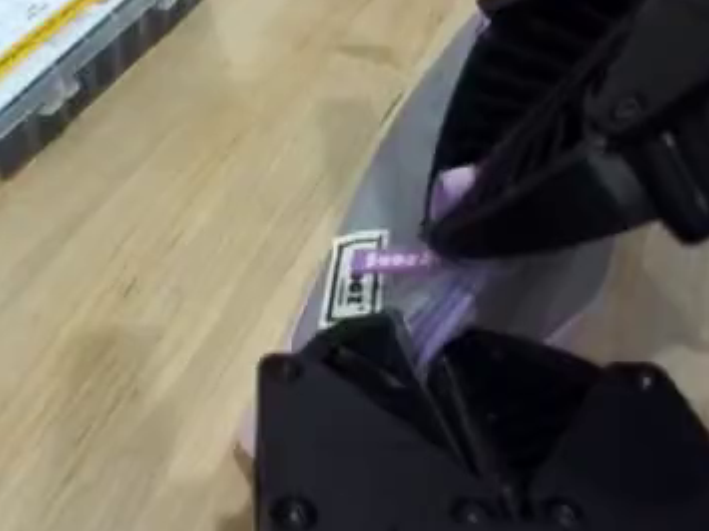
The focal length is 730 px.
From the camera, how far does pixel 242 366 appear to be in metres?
0.281

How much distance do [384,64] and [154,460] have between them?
26.2 centimetres

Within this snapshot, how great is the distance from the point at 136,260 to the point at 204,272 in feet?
0.099

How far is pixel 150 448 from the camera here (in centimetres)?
25.4

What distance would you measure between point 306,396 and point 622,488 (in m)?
0.060

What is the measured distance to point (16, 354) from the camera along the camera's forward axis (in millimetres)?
268

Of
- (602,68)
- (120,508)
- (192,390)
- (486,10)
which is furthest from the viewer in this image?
(192,390)

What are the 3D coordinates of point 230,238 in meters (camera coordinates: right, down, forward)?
(-0.055, -0.012, 0.321)

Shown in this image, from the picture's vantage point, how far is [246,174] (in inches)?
13.68

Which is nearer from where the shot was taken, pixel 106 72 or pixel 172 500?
pixel 172 500

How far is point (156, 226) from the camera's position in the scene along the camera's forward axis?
0.318 meters

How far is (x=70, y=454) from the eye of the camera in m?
0.247

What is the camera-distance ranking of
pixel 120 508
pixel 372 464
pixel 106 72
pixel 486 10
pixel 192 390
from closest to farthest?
pixel 372 464, pixel 486 10, pixel 120 508, pixel 192 390, pixel 106 72

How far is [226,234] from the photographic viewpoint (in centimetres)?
32.2

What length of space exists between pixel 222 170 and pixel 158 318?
0.091 m

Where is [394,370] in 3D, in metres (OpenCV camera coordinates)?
(0.009, 0.025, 0.174)

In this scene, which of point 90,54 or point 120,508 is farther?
point 90,54

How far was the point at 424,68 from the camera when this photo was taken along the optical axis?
0.420 metres

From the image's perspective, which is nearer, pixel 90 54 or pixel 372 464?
pixel 372 464

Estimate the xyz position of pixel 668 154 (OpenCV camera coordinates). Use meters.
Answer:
(0.058, -0.021, 0.146)

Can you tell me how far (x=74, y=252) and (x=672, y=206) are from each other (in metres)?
0.237

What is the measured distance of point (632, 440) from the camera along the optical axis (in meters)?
0.148

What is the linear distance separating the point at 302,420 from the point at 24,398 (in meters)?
0.159
